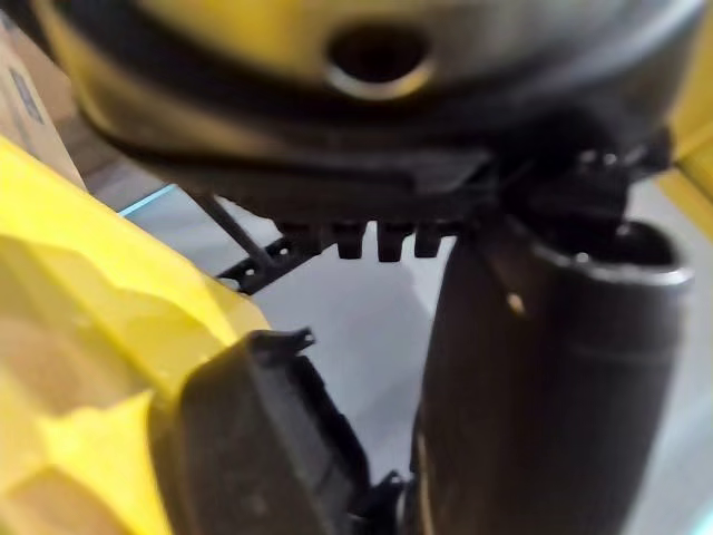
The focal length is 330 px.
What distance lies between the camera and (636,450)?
0.05m

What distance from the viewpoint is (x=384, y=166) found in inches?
2.01

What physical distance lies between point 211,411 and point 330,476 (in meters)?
0.10

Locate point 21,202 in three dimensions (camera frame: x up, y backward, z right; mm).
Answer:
(31, -124, -132)

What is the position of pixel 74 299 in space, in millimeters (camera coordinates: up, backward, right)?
(-5, -123, -109)

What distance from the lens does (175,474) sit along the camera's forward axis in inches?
4.16

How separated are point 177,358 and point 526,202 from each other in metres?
0.17

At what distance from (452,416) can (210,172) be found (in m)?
0.06

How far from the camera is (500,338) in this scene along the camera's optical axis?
0.168ft

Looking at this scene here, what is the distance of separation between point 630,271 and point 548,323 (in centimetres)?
1.1

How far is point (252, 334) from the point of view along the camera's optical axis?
0.14m

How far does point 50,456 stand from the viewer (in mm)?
81

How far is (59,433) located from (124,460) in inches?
0.81

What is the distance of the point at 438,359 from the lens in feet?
0.21

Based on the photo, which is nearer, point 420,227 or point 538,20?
point 538,20

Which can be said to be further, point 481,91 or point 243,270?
point 243,270

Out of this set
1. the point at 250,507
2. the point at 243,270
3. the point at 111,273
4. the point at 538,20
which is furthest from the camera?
the point at 243,270

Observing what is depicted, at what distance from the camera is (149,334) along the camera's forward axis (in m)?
0.16

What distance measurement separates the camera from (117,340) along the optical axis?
0.432 feet

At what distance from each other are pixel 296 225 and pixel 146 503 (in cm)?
9.4

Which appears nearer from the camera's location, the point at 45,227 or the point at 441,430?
the point at 441,430

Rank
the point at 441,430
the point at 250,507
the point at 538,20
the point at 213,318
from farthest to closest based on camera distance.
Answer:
the point at 213,318 → the point at 250,507 → the point at 441,430 → the point at 538,20

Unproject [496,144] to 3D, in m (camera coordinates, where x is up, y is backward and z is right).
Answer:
(0.021, -0.049, 0.018)
